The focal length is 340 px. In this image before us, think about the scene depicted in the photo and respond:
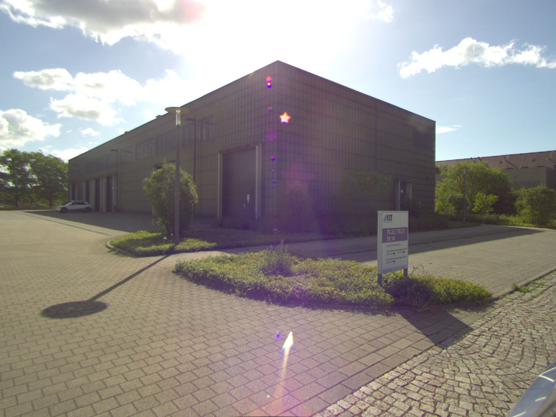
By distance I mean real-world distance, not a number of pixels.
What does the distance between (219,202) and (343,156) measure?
10.1 m

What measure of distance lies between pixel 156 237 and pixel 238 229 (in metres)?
4.74

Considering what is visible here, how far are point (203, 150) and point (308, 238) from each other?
18.3m

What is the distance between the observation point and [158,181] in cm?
1374

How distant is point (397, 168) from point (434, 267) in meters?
25.1

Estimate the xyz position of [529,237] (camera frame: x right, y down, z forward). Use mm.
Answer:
(12111, 1332, 16835)

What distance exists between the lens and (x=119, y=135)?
151 ft

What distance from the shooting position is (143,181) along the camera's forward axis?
1317 centimetres

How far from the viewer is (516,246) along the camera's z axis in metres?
13.2

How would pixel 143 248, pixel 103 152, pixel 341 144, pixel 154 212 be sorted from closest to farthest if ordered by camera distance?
pixel 143 248
pixel 154 212
pixel 341 144
pixel 103 152

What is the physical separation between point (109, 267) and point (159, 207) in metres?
6.01

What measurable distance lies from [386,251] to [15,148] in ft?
306

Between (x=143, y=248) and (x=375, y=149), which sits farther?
(x=375, y=149)

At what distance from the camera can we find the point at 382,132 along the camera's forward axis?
99.1ft

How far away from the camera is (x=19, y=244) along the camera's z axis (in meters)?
11.0

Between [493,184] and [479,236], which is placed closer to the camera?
[479,236]

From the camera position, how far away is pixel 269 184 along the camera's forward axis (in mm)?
22671

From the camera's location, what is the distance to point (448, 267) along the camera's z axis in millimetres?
8273

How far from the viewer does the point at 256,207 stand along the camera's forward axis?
2303 centimetres

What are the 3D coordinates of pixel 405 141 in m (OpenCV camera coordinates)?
(11.90, -6.01, 32.30)

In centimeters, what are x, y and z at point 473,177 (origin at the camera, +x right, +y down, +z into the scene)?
(2300, -353, 4086)

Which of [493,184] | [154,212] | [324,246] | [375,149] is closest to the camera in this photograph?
[324,246]

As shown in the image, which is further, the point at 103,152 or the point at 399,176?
the point at 103,152
